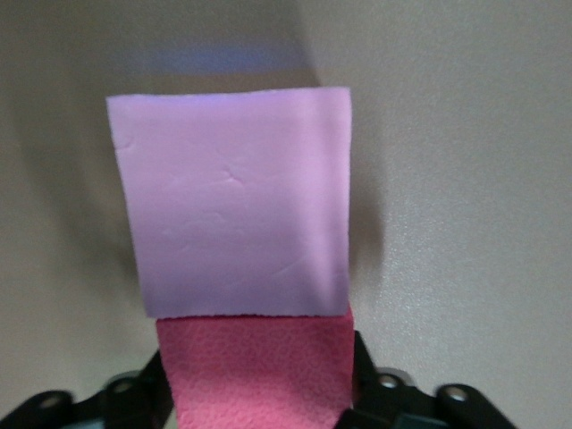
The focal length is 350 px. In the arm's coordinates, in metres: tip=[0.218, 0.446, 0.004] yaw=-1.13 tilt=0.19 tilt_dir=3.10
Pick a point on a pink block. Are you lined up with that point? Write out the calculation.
Pink block: at (238, 201)
Going straight down, the gripper lands at: (267, 331)
Error right in the image ≈ 0.002 m
Error up in the image ≈ 0.082 m
Image right, in the arm's axes = (cos(yaw), sin(yaw)) = (cos(-1.13), sin(-1.13)) = (0.427, -0.904)
Image up, in the arm's axes = (-sin(yaw), cos(yaw)) = (0.904, 0.427)
Move = error right · image right + error up · image up = 0.002 · (0.427, -0.904) + 0.082 · (0.904, 0.427) = (0.075, 0.033) m
Target = tip + move = (0.218, 0.446) + (0.075, 0.033) = (0.293, 0.479) m
Length of the move = √(0.075² + 0.033²) = 0.082 m
Lined up (within 0.02 m)? 0.082 ≥ 0.02, so no
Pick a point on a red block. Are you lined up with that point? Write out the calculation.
Red block: at (259, 375)
Going straight down, the gripper lands at: (267, 331)
Error right in the image ≈ 0.006 m (measured in the arm's xy plane; from this camera angle, the point appears left of the landing spot)
Error up in the image ≈ 0.026 m (measured in the arm's xy plane; from this camera angle, the point appears below the landing spot)
Image right, in the arm's axes = (cos(yaw), sin(yaw)) = (cos(-1.13), sin(-1.13)) = (0.427, -0.904)
Image up, in the arm's axes = (-sin(yaw), cos(yaw)) = (0.904, 0.427)
Move = error right · image right + error up · image up = 0.006 · (0.427, -0.904) + 0.026 · (0.904, 0.427) = (0.026, 0.006) m
Target = tip + move = (0.218, 0.446) + (0.026, 0.006) = (0.244, 0.452) m
Length of the move = √(0.026² + 0.006²) = 0.027 m
Lined up (within 0.02 m)? 0.027 ≥ 0.02, so no
